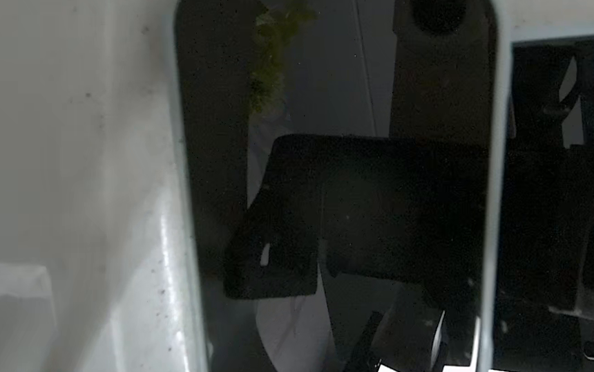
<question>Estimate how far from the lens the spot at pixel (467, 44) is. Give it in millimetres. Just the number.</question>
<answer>87</answer>
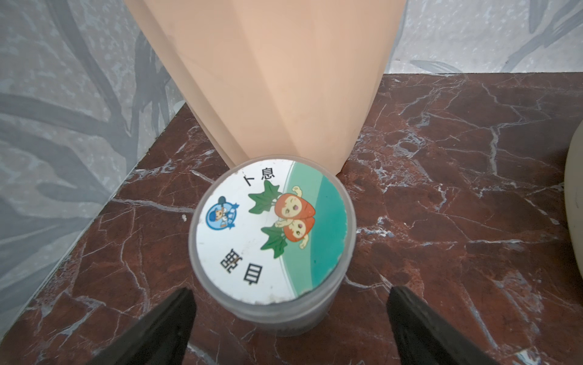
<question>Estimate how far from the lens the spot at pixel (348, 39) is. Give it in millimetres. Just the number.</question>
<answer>102</answer>
